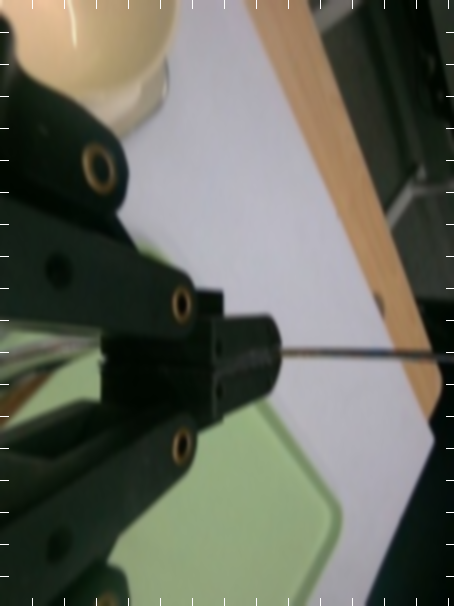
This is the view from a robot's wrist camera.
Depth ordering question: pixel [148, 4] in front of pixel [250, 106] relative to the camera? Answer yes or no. Yes.
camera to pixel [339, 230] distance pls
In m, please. 0.402
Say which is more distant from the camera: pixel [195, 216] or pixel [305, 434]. pixel [305, 434]
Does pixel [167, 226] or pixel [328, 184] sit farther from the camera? pixel [328, 184]
